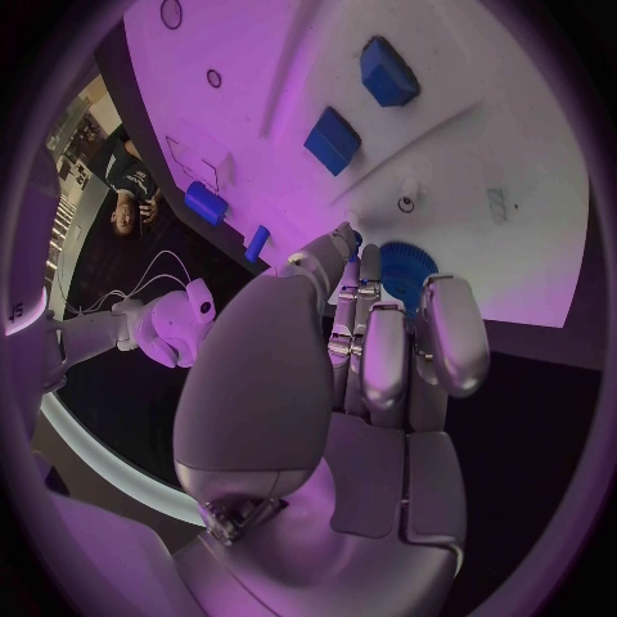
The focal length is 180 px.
If you measured straight from the spot at pixel <339, 129> to the spot at pixel <264, 225> with a ruler, what would you get? -> Around 0.172 m.
Does the gap between the lens and the round blue disc @ <406, 266> exceed 0.06 m? -> Yes.
What's the depth of the spot at pixel <180, 162> in this frame? -> Around 0.135 m.
The spot at pixel <431, 256> is how far from the camera? -> Around 0.121 m.
Given the spot at pixel <264, 225> and the spot at pixel <339, 129>, return the one farther from the camera. -> The spot at pixel <264, 225>.
